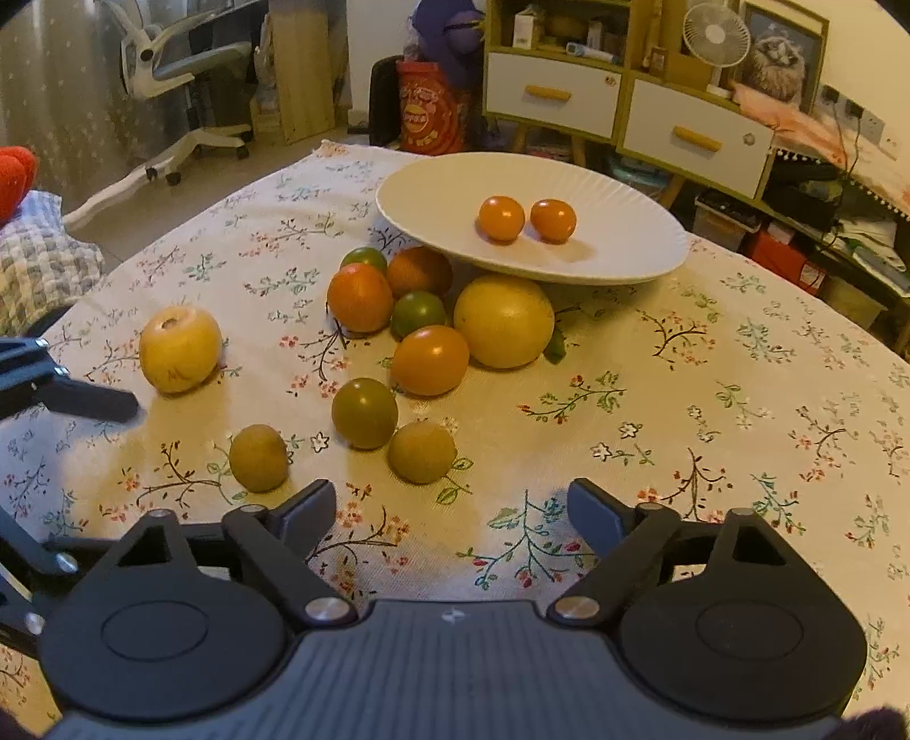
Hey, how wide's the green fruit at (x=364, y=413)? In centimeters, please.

2.8 cm, roughly.

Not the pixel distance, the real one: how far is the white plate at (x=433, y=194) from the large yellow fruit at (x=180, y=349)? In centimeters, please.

About 20.3 cm.

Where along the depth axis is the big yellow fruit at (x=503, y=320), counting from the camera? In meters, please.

Approximately 0.195 m.

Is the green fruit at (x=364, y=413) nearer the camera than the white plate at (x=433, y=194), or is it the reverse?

The green fruit is the nearer one.

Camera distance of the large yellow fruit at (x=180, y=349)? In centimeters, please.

Looks like 17.9 cm.

